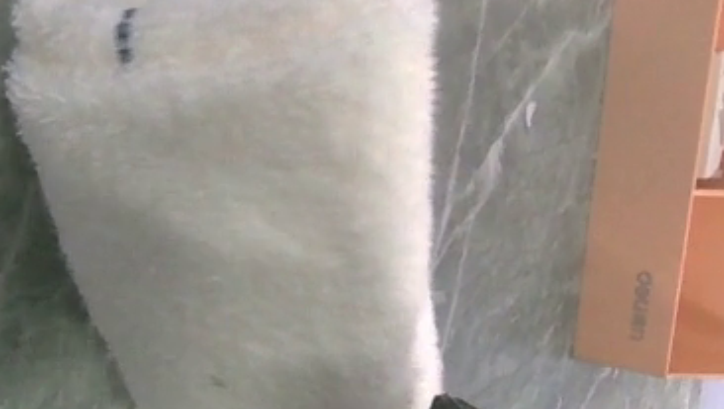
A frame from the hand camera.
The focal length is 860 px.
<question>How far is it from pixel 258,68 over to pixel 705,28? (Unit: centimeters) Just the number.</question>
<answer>30.4</answer>
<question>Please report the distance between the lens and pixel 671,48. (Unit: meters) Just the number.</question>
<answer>0.388</answer>
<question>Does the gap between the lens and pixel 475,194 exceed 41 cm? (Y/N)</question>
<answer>N</answer>
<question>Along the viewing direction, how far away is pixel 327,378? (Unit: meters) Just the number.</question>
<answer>0.150</answer>
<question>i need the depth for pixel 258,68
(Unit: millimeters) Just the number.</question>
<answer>120</answer>
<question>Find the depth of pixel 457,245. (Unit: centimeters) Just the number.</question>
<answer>30.9</answer>
